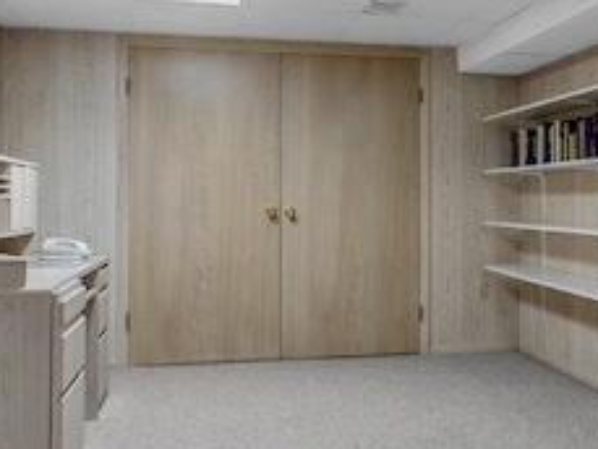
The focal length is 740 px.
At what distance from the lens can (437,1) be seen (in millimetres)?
4006

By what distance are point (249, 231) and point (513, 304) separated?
2.03 metres

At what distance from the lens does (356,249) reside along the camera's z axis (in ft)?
17.5

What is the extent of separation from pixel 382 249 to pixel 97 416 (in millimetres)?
2256

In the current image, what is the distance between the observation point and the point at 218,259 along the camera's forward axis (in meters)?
5.25

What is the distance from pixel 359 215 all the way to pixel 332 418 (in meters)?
1.84

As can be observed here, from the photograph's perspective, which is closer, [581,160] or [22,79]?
[581,160]

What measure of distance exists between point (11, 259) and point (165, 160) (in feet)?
7.97

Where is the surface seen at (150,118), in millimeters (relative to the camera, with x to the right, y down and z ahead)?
(-971, -728, 5192)

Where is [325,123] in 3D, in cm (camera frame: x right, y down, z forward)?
(22, -73, 527)

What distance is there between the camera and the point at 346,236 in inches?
210

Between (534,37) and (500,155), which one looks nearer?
(534,37)

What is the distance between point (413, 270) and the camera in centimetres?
535

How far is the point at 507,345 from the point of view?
5.41m

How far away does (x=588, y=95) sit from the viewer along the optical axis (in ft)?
13.2

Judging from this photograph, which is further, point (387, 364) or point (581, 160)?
point (387, 364)

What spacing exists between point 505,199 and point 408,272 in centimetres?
93

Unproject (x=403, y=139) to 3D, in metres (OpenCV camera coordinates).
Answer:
(0.79, -0.63, 5.32)

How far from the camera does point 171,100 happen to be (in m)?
5.20

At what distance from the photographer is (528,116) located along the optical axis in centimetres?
515

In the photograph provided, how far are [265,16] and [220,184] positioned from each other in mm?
1264
